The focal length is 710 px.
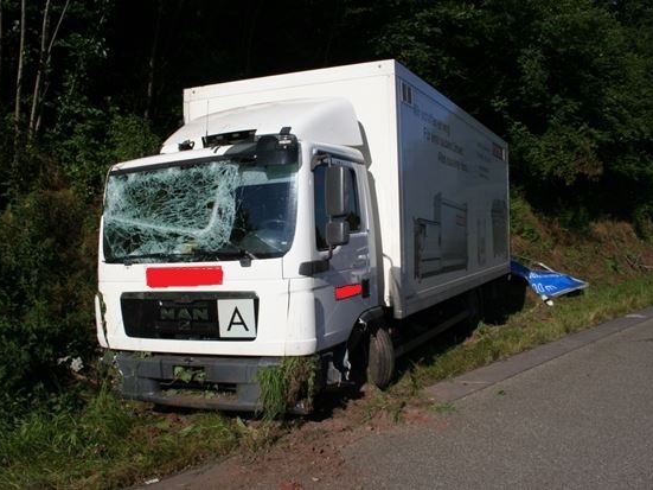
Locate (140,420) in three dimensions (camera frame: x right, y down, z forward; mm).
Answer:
(-1541, 1453, 5818)

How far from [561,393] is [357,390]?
2.01 meters

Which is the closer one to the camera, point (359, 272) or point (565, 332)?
point (359, 272)

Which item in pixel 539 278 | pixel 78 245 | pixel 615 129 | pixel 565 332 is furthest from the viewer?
pixel 615 129

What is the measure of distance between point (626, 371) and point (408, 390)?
2680 mm

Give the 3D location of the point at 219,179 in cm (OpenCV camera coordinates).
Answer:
(-85, -52, 561)

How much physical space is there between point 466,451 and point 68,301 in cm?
421

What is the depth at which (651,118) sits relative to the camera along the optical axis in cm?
2269

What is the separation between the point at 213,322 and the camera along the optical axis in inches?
215

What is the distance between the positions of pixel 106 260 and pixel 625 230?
896 inches

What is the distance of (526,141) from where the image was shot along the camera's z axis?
19.8 metres

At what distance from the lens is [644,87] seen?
2294cm

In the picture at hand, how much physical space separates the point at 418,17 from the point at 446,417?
10726 mm

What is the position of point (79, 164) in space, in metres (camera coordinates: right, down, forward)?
(-3.38, -1.10, 9.61)

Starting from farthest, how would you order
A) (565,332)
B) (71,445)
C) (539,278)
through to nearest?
(539,278), (565,332), (71,445)

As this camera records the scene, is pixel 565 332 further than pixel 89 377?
Yes

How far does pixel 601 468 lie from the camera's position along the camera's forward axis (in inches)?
190

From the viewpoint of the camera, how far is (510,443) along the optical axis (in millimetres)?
5361

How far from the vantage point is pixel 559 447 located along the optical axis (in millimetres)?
5236

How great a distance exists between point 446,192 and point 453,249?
2.63ft

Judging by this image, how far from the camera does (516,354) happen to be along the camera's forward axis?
8.95m

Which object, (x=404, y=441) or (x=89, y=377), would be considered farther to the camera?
(x=89, y=377)

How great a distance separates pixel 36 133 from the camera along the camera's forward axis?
964 centimetres
